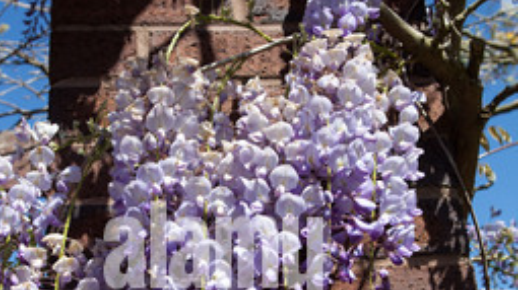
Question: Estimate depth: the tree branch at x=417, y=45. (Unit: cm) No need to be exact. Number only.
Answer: 119

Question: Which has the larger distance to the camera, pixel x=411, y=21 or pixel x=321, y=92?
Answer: pixel x=411, y=21

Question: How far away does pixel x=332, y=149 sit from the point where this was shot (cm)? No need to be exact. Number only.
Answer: 101

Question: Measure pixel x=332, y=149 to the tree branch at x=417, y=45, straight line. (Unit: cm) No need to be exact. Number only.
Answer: 24

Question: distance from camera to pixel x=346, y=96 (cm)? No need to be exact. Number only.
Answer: 103

